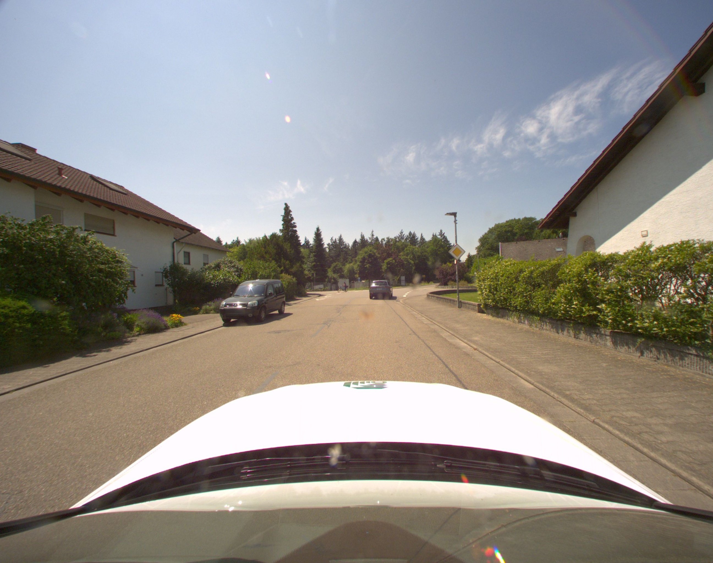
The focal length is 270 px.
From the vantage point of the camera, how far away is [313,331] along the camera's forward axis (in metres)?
8.34

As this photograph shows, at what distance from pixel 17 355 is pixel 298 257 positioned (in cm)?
3104

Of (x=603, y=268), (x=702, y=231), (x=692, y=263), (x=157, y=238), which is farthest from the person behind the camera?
(x=157, y=238)

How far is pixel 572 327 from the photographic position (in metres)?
6.08

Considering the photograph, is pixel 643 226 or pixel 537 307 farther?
pixel 643 226

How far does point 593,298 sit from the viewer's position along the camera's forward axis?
554 cm

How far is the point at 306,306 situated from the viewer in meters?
17.8

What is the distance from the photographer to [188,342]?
297 inches

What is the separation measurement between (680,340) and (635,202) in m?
6.69

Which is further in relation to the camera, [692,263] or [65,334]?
[65,334]

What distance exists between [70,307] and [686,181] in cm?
1620

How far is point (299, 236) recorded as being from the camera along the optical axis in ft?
121

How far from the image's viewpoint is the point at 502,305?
8.97 m

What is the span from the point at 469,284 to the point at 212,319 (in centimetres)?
3818

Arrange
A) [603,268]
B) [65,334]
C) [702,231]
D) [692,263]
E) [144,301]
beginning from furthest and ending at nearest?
[144,301] > [702,231] > [65,334] > [603,268] > [692,263]

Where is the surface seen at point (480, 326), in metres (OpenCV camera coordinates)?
(3.70, 1.44, 8.25)

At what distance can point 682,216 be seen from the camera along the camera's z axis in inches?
284

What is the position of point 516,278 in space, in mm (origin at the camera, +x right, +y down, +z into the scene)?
(4945, -46, 8535)

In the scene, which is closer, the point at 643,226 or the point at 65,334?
the point at 65,334

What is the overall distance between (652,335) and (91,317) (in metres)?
14.1

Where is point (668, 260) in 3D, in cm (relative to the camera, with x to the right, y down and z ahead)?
(468, -29, 407)

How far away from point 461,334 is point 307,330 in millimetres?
4663

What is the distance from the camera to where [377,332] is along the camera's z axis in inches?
314
